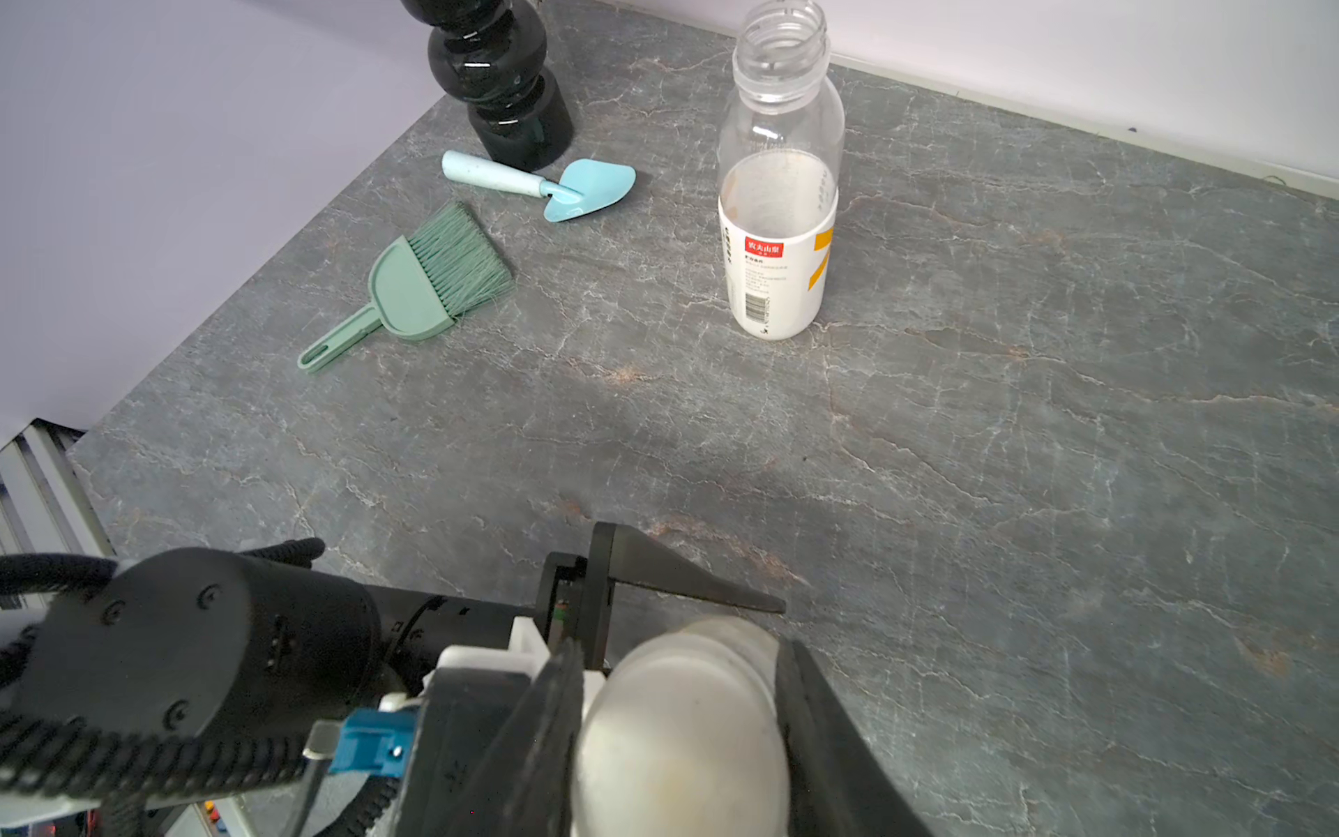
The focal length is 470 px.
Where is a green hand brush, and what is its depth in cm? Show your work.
Location: (439, 271)
Edge pixels: (299, 365), (488, 240)
Size in the image = √((488 − 299)² + (365 − 240)²) = 227 px
True size ≈ 19.5 cm
Depth = focal length × true size / size in the image = 470 × 19.5 / 227 = 40.4 cm
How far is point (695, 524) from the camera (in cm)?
30.3
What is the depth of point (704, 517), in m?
0.304
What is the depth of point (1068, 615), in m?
0.251
